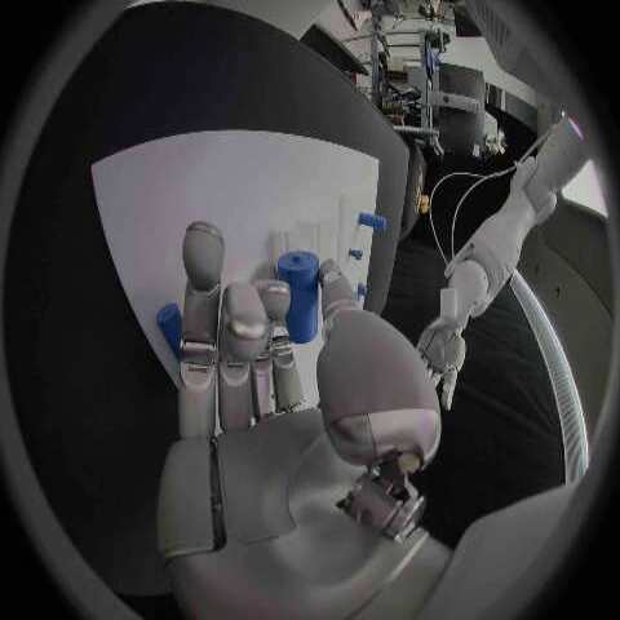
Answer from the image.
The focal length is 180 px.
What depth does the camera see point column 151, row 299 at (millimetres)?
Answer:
Approx. 83 mm.
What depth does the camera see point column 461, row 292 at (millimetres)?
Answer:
Approx. 247 mm.
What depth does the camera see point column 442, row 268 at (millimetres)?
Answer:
Approx. 1909 mm.
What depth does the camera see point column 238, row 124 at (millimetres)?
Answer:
Approx. 92 mm.
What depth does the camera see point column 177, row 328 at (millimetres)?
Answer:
Approx. 96 mm.
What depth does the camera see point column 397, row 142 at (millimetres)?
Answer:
Approx. 364 mm.
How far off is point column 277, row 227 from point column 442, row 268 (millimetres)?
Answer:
Approx. 2618 mm.
